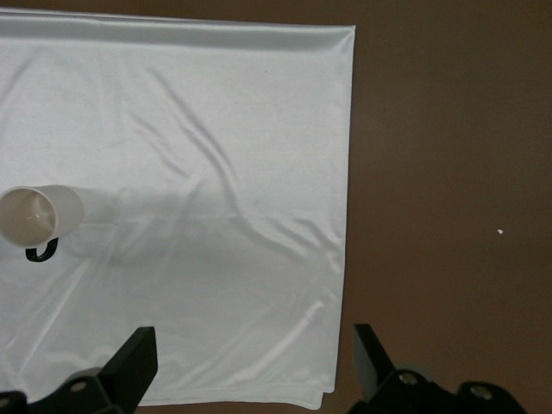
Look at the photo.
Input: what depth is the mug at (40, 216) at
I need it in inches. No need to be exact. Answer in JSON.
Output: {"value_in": 22}
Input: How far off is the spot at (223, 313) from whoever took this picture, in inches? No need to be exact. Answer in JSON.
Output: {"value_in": 25}
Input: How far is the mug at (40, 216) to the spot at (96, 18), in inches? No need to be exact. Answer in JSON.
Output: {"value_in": 13}
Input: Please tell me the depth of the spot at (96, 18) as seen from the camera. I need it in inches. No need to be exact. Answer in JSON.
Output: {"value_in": 21}
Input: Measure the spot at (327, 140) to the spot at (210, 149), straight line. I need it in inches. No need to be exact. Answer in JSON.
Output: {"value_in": 8}
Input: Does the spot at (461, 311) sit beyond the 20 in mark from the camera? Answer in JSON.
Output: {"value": true}
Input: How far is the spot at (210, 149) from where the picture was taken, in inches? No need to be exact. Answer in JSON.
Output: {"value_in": 23}
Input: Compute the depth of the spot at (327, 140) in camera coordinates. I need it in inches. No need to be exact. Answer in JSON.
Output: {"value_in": 23}
